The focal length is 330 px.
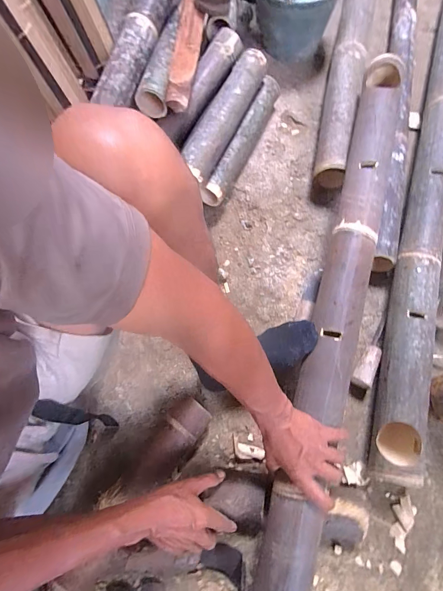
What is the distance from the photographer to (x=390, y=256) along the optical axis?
0.651 metres

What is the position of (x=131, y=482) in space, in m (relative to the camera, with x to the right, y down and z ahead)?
(-0.152, 0.325, 0.559)

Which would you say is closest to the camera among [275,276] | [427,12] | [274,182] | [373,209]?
[373,209]

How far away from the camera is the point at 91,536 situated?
0.377 m

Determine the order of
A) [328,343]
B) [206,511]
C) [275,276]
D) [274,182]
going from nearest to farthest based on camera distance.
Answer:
[206,511], [328,343], [275,276], [274,182]

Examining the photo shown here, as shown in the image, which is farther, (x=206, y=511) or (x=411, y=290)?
(x=411, y=290)

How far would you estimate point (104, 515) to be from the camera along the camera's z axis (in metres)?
0.396

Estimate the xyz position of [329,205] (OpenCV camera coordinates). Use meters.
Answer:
(0.264, -0.211, 0.776)

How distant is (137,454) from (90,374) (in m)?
0.216

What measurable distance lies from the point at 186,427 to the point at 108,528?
18.3cm

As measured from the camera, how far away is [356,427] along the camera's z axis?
59.5 cm

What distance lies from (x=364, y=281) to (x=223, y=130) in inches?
17.74

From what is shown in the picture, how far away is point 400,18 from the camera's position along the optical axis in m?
0.919

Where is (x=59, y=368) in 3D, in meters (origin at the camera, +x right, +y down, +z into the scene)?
(-0.188, 0.089, 0.405)

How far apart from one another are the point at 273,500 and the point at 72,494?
35.2 cm

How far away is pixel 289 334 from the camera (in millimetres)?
560

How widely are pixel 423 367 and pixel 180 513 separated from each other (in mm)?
468

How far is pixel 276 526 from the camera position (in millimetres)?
445

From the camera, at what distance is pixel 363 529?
47.9 centimetres

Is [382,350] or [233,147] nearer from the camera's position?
[382,350]

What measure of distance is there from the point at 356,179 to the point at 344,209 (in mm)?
73

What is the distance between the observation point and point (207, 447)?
23.78 inches

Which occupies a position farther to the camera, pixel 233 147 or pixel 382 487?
pixel 233 147
